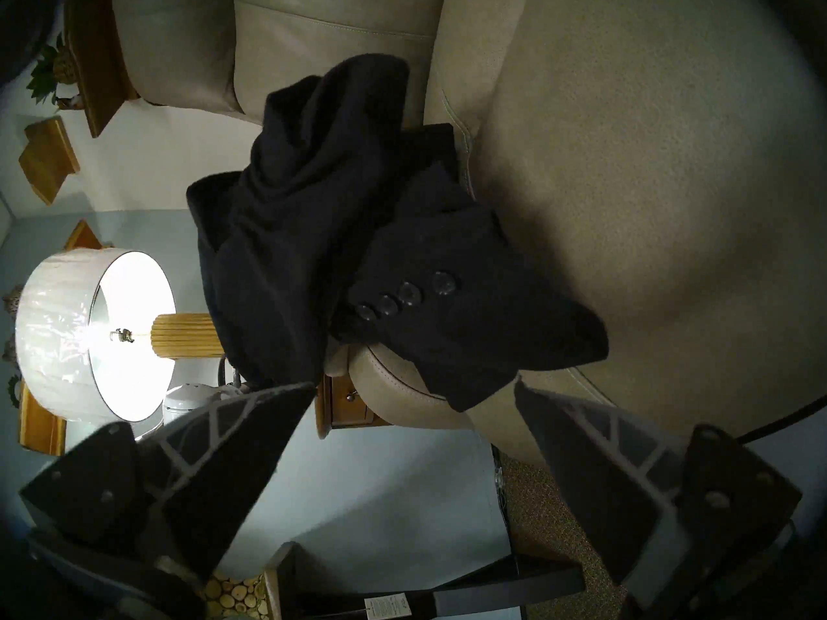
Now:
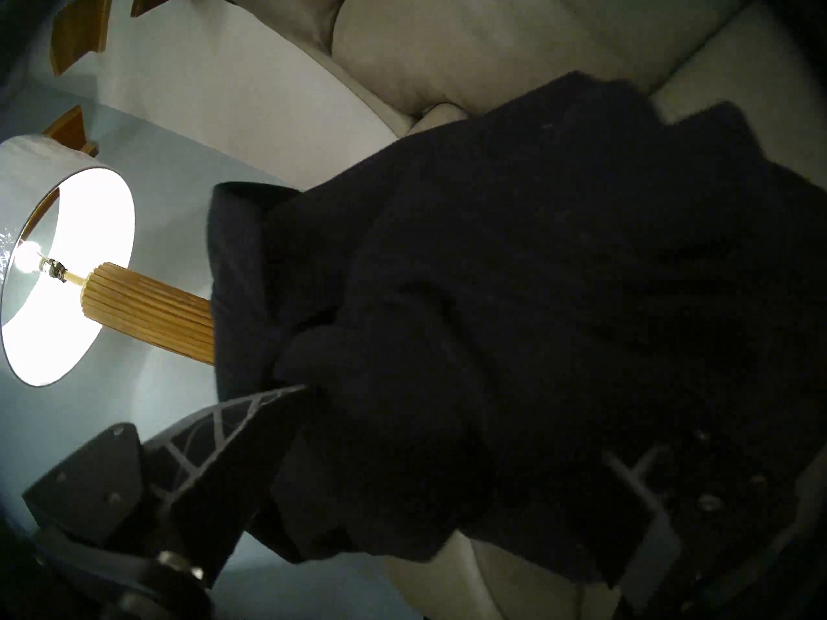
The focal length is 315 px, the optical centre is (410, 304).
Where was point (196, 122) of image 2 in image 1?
[182, 195]
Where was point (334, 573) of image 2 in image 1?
[414, 500]
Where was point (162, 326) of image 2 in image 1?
[214, 339]
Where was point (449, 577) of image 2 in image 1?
[362, 361]
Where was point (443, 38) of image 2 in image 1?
[294, 79]
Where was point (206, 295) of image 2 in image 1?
hidden
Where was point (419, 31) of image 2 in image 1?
[280, 81]
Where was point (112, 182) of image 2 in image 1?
[141, 259]
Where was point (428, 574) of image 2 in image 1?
[359, 369]
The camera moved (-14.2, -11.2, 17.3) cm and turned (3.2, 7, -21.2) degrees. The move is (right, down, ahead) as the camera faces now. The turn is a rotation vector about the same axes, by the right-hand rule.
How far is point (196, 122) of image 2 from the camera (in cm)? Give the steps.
In image 1: (182, 195)
Lens distortion: too large to triangulate
Estimated depth ≈ 108.0 cm
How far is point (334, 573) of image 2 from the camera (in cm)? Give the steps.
In image 1: (414, 500)
Lens distortion: too large to triangulate
Estimated depth ≈ 79.6 cm
